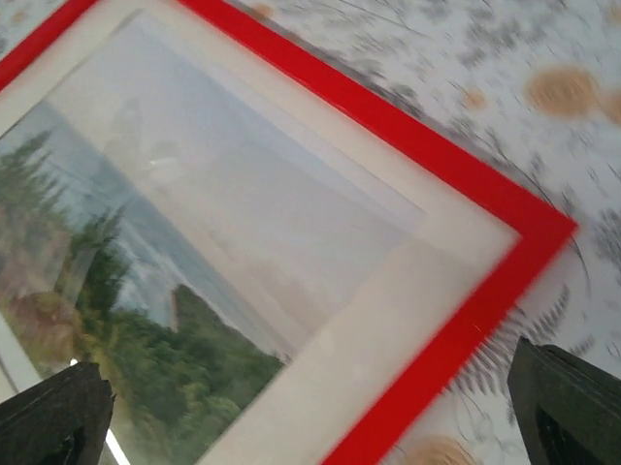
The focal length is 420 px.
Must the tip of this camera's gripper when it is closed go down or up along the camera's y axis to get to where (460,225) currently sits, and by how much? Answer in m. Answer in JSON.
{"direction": "up", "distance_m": 0.039}

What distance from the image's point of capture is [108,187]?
311 mm

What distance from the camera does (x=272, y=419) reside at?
0.233 m

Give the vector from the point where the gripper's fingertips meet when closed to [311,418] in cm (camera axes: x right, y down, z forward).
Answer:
(0.1, 6.8, 13.4)

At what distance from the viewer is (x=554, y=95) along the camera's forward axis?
26.5 cm

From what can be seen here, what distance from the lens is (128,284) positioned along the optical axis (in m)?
0.275

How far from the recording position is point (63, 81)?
14.10 inches

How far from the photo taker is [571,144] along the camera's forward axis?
252 millimetres

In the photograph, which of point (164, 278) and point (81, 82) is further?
point (81, 82)

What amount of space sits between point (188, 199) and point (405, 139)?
15.4 centimetres

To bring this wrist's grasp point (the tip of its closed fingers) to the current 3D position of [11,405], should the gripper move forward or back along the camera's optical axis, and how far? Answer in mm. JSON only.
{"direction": "back", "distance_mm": 26}

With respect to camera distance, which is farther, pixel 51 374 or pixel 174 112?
pixel 174 112

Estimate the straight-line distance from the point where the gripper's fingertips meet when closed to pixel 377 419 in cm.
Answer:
14.6

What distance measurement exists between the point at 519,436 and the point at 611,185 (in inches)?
5.85

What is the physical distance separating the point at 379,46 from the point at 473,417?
25.0cm

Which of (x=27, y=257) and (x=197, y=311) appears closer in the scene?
(x=197, y=311)

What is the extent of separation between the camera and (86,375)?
87mm

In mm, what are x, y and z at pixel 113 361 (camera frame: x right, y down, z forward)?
(-125, 82, 258)

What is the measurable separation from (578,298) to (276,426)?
17.8 centimetres

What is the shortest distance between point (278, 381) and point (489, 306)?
0.411 feet

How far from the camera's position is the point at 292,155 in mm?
289

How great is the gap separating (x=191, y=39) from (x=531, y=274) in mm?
311

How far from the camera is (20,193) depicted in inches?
12.80

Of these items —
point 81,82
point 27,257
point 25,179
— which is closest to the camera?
point 27,257

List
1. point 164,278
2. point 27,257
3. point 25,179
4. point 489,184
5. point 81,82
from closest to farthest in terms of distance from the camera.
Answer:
point 489,184, point 164,278, point 27,257, point 25,179, point 81,82

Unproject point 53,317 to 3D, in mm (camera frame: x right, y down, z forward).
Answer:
(-176, 58, 279)

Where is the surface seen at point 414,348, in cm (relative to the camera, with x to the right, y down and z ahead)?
(5.8, 6.4, 23.1)
